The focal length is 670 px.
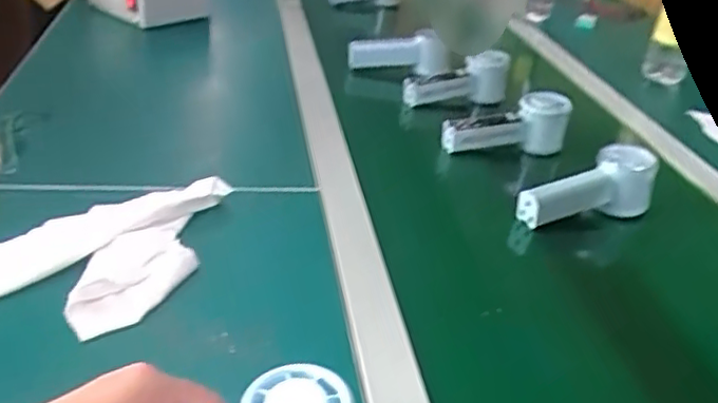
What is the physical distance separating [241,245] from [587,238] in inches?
14.19

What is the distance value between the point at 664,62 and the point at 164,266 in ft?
3.014

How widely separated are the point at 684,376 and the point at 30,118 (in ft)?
2.605

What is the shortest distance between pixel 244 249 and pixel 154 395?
0.320 m

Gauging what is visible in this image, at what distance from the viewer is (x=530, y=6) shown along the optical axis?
1.320 metres

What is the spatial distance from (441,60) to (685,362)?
535mm

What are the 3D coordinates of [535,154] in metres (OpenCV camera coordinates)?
(0.213, -0.056, 0.803)

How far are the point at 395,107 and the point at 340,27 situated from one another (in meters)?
0.501

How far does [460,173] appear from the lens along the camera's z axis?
2.667 feet

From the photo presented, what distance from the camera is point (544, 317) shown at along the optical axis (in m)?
0.775

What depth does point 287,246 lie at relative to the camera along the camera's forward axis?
0.657 m

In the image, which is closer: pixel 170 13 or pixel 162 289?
pixel 162 289

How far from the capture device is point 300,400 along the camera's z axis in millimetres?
346

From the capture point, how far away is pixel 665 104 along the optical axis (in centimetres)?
110.4

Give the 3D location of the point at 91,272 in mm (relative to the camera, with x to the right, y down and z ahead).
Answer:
(-200, 53, 498)

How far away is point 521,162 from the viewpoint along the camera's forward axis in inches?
31.93

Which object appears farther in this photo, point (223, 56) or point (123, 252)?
point (223, 56)

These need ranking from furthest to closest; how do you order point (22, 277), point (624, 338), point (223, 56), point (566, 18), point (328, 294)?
point (566, 18), point (223, 56), point (624, 338), point (328, 294), point (22, 277)

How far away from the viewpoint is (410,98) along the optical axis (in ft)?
2.925

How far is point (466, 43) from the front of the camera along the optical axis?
144.4cm

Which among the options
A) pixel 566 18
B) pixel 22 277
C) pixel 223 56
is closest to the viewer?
pixel 22 277

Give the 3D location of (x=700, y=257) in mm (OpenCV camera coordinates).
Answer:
(363, 60, 709)

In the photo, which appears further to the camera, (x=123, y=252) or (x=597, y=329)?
(x=597, y=329)
